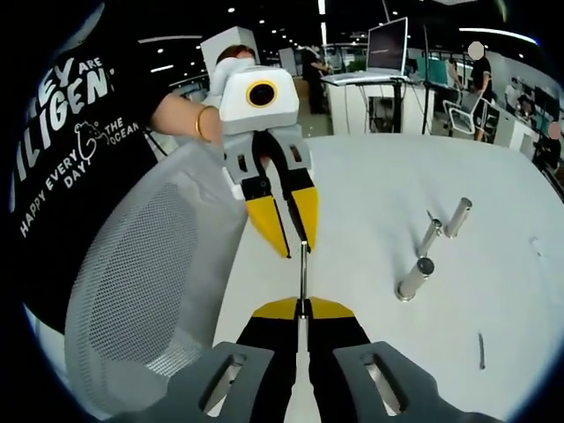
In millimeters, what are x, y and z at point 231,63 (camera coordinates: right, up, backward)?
(-61, 147, -131)

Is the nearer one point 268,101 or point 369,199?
point 268,101

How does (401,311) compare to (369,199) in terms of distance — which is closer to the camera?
(401,311)

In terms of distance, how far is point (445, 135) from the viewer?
1716mm

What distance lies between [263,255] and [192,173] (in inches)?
7.09

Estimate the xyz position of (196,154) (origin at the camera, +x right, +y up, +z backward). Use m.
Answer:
(-0.167, 0.103, -0.279)

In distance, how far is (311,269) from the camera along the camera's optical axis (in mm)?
228

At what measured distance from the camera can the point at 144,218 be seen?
19.3 cm

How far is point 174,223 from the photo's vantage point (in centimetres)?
24.0

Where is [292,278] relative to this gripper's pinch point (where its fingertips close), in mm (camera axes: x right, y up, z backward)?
(-6, -18, -98)

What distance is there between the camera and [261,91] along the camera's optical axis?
13.1 cm

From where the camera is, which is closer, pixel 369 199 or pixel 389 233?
pixel 389 233

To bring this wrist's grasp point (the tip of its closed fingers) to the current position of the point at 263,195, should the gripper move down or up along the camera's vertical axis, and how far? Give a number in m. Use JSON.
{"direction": "up", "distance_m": 0.076}

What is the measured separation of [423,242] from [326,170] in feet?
0.809

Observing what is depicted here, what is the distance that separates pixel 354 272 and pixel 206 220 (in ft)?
0.802

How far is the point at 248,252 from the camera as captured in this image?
266 mm

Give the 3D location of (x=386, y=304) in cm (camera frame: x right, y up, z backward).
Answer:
(10.4, -10.1, -17.4)

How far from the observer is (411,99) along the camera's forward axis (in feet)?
4.466

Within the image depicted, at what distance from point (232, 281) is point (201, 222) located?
11.8cm

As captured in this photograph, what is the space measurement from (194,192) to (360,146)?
0.396 meters

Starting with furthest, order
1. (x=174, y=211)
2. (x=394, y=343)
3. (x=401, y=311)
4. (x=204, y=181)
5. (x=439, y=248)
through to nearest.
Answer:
(x=204, y=181)
(x=174, y=211)
(x=439, y=248)
(x=401, y=311)
(x=394, y=343)

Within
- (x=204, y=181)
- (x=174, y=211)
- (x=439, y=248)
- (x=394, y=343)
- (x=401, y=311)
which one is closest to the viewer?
(x=394, y=343)

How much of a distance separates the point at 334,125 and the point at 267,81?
79.72 inches

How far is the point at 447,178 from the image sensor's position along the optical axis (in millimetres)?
295

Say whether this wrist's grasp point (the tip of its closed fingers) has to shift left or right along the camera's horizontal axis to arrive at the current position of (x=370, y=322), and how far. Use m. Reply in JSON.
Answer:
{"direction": "right", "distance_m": 0.078}

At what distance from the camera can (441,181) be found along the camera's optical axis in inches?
11.52

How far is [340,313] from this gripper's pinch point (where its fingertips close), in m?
0.049
